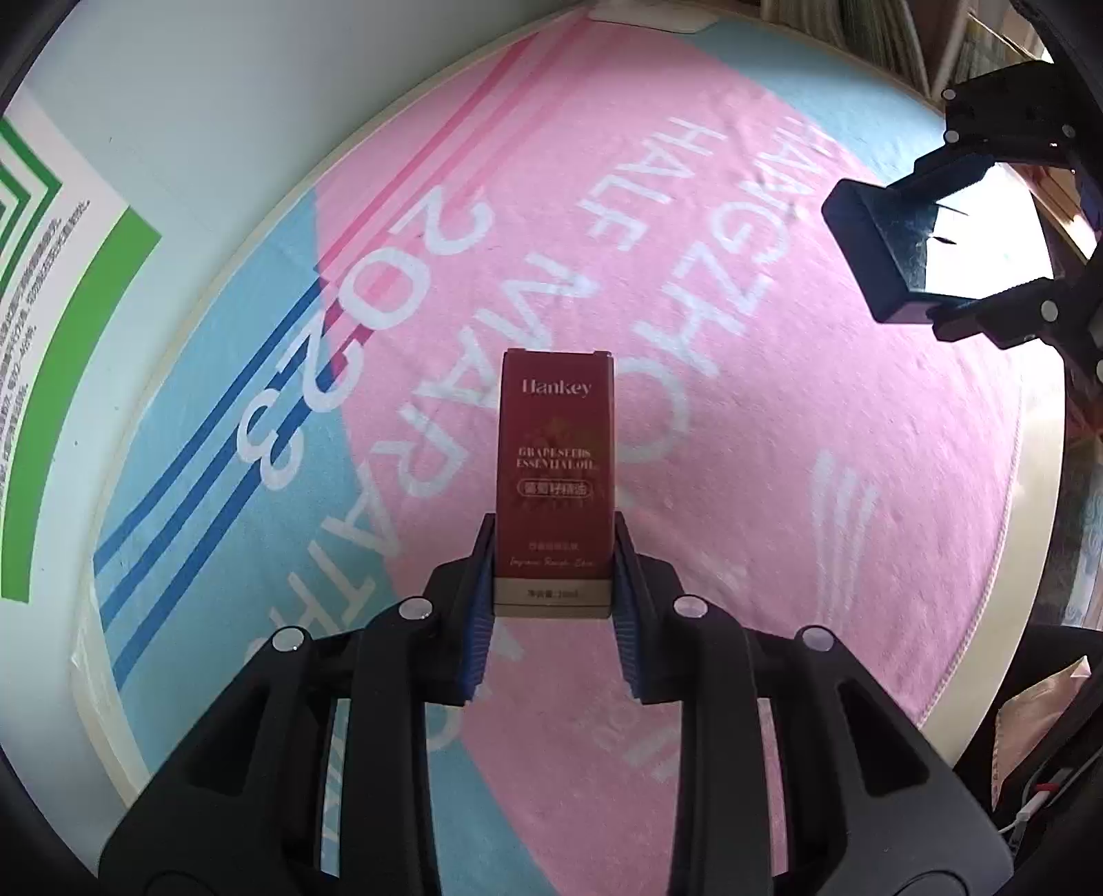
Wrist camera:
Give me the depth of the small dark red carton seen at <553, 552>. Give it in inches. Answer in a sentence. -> The distance between the camera and the small dark red carton seen at <553, 552> comes out to 3.8 in.
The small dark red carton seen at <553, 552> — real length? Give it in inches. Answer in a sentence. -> Along its longest axis, the small dark red carton seen at <553, 552> measures 2.6 in.
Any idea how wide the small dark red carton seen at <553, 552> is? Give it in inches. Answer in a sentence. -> The real-world width of the small dark red carton seen at <553, 552> is close to 1.1 in.
